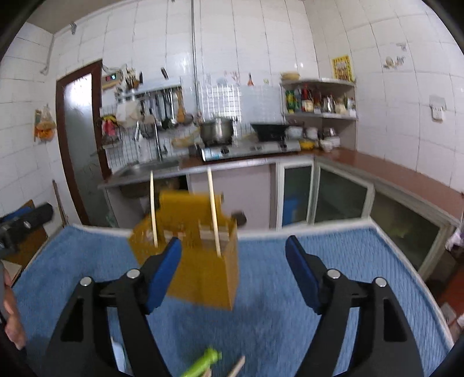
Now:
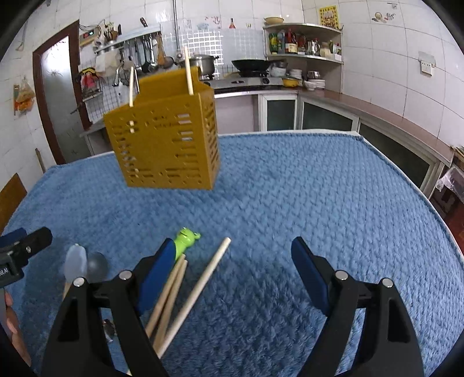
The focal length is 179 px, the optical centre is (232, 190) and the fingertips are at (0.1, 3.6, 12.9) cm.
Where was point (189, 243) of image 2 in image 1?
[213, 360]
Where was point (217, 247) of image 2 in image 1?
[235, 364]
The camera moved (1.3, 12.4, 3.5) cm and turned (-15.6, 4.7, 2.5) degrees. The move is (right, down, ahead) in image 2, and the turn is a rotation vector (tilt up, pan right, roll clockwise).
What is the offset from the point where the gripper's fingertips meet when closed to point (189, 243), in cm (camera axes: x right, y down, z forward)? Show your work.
Match in image 1: (213, 360)
Lens distortion: too large to triangulate
Estimated depth ≈ 17.0 cm
Right of the camera ≈ -4.3 cm
Down from the camera ≈ 5.3 cm
From the fingertips = (right, down, depth) - fingertips = (-4.3, 5.3, 17.0) - (0.1, 3.6, 12.9) = (-4.4, 1.7, 4.1) cm
Would closing now pinch that exact spot? no
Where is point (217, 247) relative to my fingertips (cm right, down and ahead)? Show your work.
Match in image 1: (235, 364)
Lens distortion: too large to triangulate
Estimated depth ≈ 17.2 cm
Right of the camera ≈ -1.5 cm
Down from the camera ≈ 5.7 cm
From the fingertips = (right, down, depth) - fingertips = (-1.5, 5.7, 17.2) - (0.1, 3.6, 12.9) = (-1.6, 2.1, 4.3) cm
Would closing now pinch that exact spot? no
